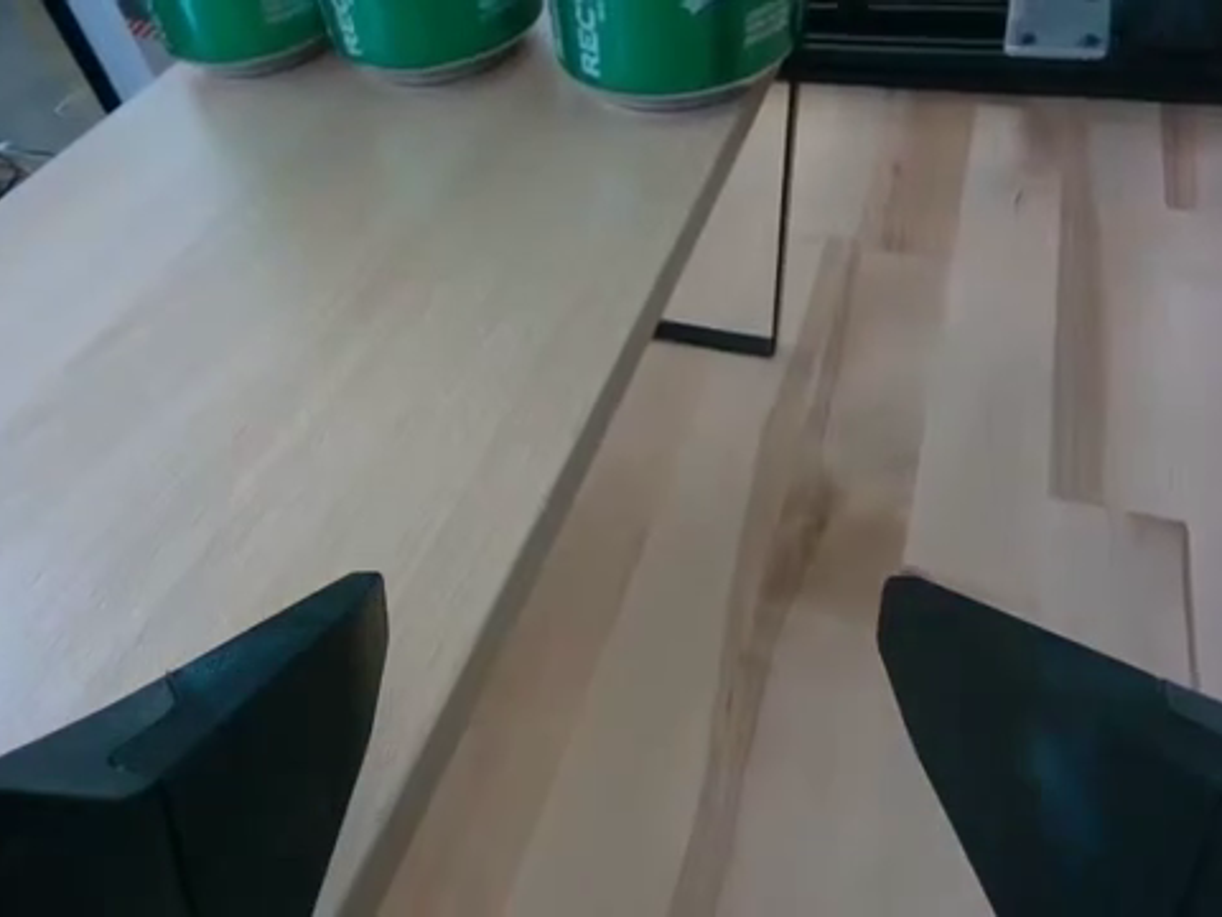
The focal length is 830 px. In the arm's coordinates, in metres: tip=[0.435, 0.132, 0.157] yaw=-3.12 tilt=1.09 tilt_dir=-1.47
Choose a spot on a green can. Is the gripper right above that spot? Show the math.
Green can: pixel (238, 36)
Going straight down, the gripper lands: below the picture
Error right in the picture ≈ -0.105 m
Error up in the picture ≈ 0.196 m
Picture right, in the arm's axes = (cos(yaw), sin(yaw)) = (cos(-3.12), sin(-3.12)) = (-1.000, -0.022)
Picture up, in the arm's axes = (-sin(yaw), cos(yaw)) = (0.022, -1.000)
Move = error right × picture right + error up × picture up = -0.105 × (-1.000, -0.022) + 0.196 × (0.022, -1.000) = (0.109, -0.194) m
Target = tip + move = (0.435, 0.132) + (0.109, -0.194) = (0.544, -0.062) m
Length of the move = √(0.109² + (-0.194)²) = 0.223 m
Lined up (within 0.02 m)? 0.223 ≥ 0.02, so no
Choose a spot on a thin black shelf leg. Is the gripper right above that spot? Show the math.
Thin black shelf leg: pixel (752, 345)
Going straight down, the gripper lands: below the picture
Error right in the picture ≈ 0.053 m
Error up in the picture ≈ 0.222 m
Picture right, in the arm's axes = (cos(yaw), sin(yaw)) = (cos(-3.12), sin(-3.12)) = (-1.000, -0.022)
Picture up, in the arm's axes = (-sin(yaw), cos(yaw)) = (0.022, -1.000)
Move = error right × picture right + error up × picture up = 0.053 × (-1.000, -0.022) + 0.222 × (0.022, -1.000) = (-0.048, -0.223) m
Target = tip + move = (0.435, 0.132) + (-0.048, -0.223) = (0.387, -0.091) m
Length of the move = √((-0.048)² + (-0.223)²) = 0.228 m
Lined up (within 0.02 m)? 0.228 ≥ 0.02, so no
